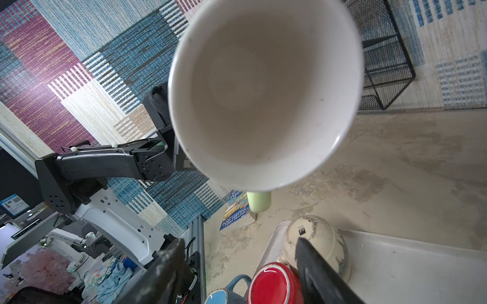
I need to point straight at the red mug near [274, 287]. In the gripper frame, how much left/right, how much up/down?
right: 5.1 cm, down: 19.1 cm
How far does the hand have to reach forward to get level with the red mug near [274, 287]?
7.5 cm
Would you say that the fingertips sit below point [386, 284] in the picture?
no
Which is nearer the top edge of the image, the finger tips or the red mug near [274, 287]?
the finger tips
